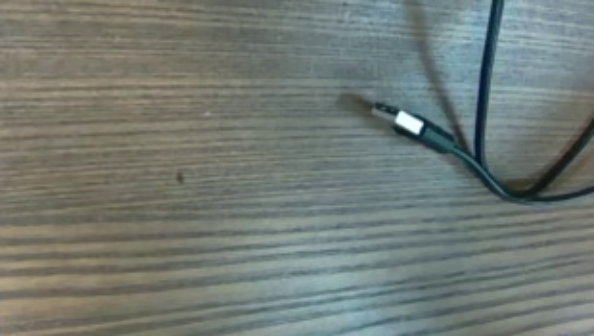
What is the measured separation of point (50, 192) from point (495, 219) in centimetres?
16.9

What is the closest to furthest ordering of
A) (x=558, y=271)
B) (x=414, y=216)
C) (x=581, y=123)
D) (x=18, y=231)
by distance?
1. (x=18, y=231)
2. (x=414, y=216)
3. (x=581, y=123)
4. (x=558, y=271)

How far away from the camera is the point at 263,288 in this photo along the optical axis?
8.30 inches

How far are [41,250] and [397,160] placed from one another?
0.118 metres

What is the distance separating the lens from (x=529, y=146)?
0.807 feet

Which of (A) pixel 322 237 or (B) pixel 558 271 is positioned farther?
(B) pixel 558 271

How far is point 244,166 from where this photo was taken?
19.1 centimetres

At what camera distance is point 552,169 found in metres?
0.256

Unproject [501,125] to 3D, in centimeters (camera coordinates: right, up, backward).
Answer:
(7.6, 1.6, -23.4)

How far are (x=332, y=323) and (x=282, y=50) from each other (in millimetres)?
104

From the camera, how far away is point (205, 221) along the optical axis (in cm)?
19.2

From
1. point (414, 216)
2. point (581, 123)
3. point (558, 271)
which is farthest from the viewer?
point (558, 271)

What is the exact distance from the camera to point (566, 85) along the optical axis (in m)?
0.243

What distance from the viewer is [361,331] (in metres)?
0.239

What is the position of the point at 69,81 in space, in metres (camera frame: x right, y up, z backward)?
(-0.059, 0.022, -0.159)

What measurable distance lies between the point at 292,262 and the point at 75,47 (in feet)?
0.329

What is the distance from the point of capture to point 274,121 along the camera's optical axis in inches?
7.50

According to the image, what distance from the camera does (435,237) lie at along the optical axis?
0.786 feet

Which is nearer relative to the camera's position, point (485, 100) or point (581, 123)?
point (485, 100)

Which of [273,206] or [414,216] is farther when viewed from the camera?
[414,216]

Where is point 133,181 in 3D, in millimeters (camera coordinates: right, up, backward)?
(-47, -4, -177)

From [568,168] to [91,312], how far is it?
0.194 meters

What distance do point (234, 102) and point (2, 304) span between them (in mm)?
86
